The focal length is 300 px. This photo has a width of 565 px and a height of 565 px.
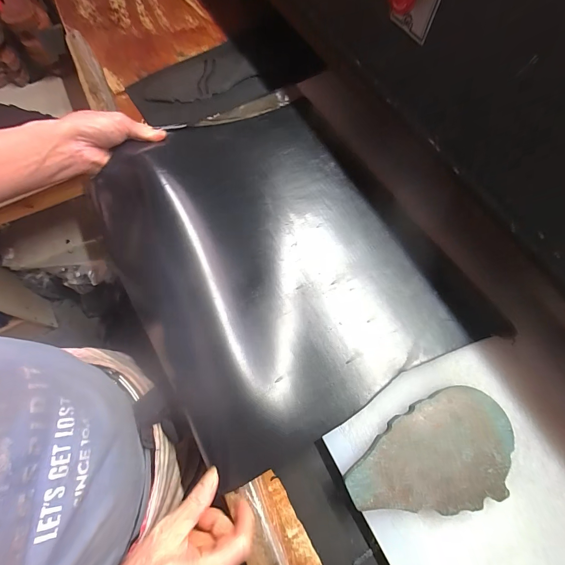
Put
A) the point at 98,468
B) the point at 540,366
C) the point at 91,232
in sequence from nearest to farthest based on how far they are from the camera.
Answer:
1. the point at 98,468
2. the point at 540,366
3. the point at 91,232

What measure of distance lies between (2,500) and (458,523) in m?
0.385

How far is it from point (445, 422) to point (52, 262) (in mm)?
1376

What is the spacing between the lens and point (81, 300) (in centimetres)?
133.7

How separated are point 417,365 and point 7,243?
1.485 meters

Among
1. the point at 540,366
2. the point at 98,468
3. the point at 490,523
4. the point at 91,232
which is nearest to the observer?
the point at 98,468

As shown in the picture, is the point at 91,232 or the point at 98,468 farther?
the point at 91,232

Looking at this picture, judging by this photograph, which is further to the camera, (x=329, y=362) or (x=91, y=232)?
(x=91, y=232)

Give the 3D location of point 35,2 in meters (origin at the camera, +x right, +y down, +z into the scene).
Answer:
(-0.676, -0.767, 0.822)

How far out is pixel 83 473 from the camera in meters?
0.247

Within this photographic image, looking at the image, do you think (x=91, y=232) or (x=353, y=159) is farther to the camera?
(x=91, y=232)

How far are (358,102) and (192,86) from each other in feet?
1.076

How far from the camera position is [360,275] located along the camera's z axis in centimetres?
40.1

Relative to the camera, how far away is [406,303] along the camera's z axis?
1.264ft

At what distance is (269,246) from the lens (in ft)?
1.354

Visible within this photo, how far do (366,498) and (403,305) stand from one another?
0.217 metres

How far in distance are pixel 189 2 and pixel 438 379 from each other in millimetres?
929

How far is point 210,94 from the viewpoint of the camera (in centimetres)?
56.2

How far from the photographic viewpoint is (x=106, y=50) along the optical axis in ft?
2.099

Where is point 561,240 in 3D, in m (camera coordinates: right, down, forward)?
(0.280, -0.042, 0.301)

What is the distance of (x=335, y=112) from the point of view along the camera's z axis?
484mm

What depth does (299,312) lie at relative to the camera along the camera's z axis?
15.08 inches

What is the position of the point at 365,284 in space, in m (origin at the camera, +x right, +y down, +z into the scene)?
(0.110, 0.003, 0.397)
